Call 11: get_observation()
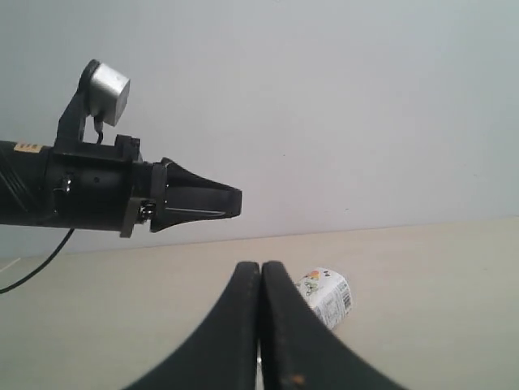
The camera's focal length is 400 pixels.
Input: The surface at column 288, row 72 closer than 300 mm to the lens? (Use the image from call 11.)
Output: Nope
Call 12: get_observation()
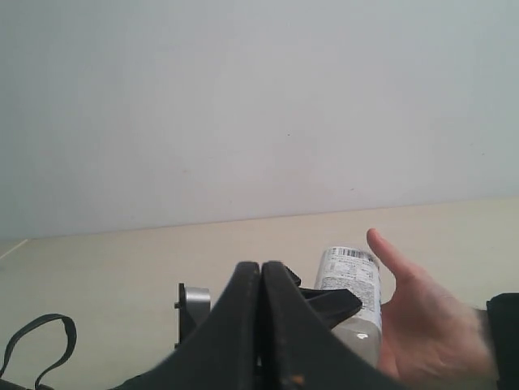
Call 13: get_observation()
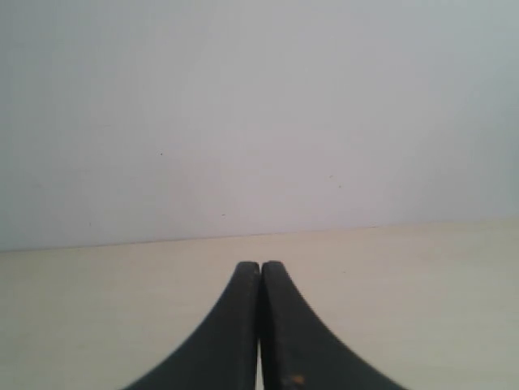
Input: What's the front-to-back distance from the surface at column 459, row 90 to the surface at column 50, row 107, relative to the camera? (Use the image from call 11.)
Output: Something like 183 mm.
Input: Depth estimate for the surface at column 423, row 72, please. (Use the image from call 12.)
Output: Looks like 611 mm.
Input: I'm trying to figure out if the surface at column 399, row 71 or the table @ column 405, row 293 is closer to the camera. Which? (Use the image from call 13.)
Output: The table @ column 405, row 293 is closest.
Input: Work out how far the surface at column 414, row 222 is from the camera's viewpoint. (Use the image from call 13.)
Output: It's 706 mm away.
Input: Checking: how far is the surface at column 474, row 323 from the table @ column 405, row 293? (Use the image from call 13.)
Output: Roughly 84 mm in a straight line.
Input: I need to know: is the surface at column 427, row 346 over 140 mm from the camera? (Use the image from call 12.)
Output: Yep
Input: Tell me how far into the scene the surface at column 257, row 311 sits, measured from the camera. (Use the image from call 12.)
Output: About 98 mm.
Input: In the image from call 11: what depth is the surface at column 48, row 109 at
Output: I'd estimate 792 mm.
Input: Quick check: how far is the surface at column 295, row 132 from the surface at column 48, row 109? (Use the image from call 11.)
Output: approx 490 mm
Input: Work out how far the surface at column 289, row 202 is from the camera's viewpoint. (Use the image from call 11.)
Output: It's about 755 mm away.
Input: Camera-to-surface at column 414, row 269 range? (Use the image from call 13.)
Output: The surface at column 414, row 269 sits about 568 mm away.
